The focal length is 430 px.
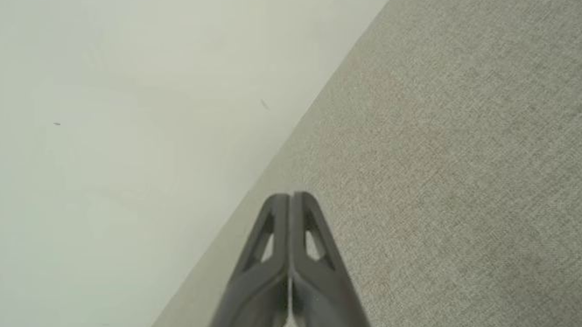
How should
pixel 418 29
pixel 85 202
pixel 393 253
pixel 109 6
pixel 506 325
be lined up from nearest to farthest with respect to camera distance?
pixel 506 325 < pixel 393 253 < pixel 418 29 < pixel 109 6 < pixel 85 202

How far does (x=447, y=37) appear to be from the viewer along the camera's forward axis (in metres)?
0.326

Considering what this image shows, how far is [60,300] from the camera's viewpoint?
31.00 inches

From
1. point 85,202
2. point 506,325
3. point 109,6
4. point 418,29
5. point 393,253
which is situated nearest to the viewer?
point 506,325

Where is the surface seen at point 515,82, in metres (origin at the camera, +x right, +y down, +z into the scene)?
(0.123, -0.044, 0.233)

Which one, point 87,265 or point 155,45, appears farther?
point 87,265

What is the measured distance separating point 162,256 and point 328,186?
0.488 m

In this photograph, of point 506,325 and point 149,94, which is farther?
point 149,94

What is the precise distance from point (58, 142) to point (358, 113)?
1.581 feet

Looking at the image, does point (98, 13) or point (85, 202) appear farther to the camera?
point (85, 202)

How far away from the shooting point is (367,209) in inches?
11.83

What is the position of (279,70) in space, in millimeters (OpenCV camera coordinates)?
(-16, -134, 629)

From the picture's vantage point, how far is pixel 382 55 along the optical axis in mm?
421

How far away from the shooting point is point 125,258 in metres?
0.754

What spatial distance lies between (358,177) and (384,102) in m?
0.074

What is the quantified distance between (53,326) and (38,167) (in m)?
0.346

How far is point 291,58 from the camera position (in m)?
0.622

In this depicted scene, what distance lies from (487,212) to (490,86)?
0.087 meters

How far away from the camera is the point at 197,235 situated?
0.742 meters

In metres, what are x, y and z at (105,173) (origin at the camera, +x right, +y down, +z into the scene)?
(-0.289, 0.016, 0.681)

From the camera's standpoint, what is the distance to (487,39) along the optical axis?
0.278m

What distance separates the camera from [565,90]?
0.198 metres

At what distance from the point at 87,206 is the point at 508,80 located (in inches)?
26.00
